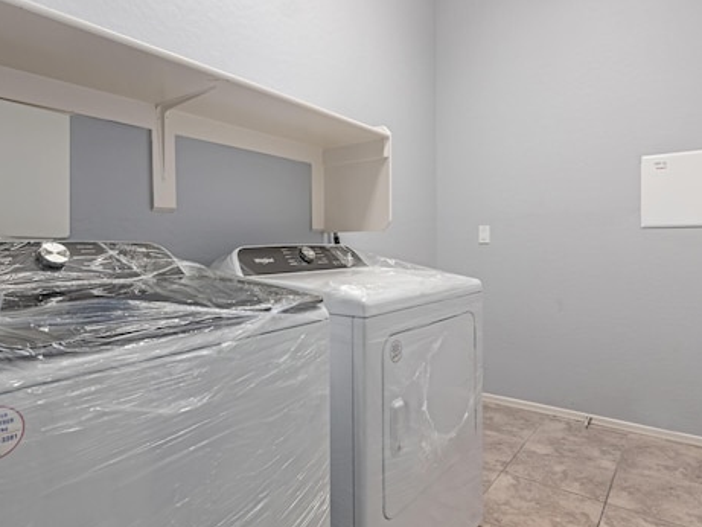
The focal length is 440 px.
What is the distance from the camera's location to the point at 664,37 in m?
2.33

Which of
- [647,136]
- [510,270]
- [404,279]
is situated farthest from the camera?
[510,270]

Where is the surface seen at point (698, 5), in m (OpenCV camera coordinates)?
(1.75, -1.31, 2.25)

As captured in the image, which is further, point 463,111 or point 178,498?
point 463,111

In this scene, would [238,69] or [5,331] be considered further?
[238,69]

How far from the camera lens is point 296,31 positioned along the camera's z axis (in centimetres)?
186

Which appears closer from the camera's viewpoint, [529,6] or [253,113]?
[253,113]

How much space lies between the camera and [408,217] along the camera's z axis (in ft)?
9.05

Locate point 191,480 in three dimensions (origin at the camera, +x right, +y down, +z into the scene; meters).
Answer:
(-0.26, 0.34, 0.70)

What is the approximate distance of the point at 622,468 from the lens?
2.13 metres

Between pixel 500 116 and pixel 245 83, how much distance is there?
82.5 inches

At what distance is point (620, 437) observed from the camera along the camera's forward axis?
245 cm

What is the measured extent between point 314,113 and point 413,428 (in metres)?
1.03

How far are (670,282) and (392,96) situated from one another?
1.81 metres

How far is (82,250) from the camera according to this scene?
105 cm

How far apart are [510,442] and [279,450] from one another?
1.91 meters

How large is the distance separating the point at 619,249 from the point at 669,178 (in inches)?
16.9

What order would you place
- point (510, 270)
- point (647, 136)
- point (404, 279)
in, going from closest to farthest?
point (404, 279)
point (647, 136)
point (510, 270)

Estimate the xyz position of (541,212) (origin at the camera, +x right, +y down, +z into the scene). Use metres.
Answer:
(1.15, -0.31, 2.71)

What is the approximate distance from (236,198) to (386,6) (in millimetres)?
1611

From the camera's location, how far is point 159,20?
1.36 m

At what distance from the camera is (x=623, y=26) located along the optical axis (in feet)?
7.96

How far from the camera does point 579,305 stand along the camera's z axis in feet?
8.63
